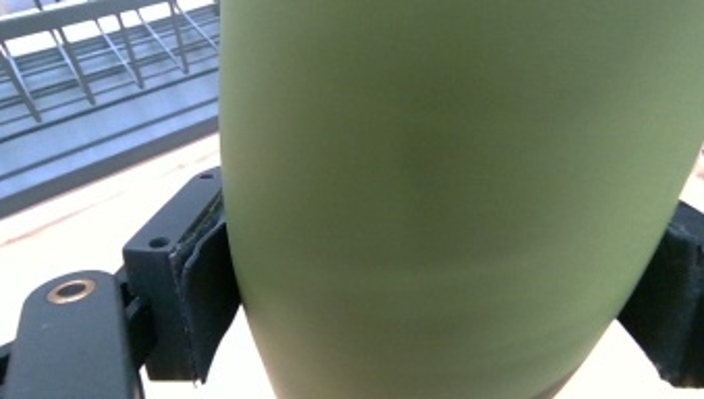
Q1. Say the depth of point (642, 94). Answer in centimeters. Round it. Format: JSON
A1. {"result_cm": 5}

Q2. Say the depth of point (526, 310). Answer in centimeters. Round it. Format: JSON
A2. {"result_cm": 6}

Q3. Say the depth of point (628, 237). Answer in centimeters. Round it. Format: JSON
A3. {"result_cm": 6}

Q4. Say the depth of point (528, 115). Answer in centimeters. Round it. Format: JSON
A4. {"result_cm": 5}

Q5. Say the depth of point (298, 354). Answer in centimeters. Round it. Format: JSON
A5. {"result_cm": 8}

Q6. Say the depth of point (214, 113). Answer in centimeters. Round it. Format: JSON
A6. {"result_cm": 30}

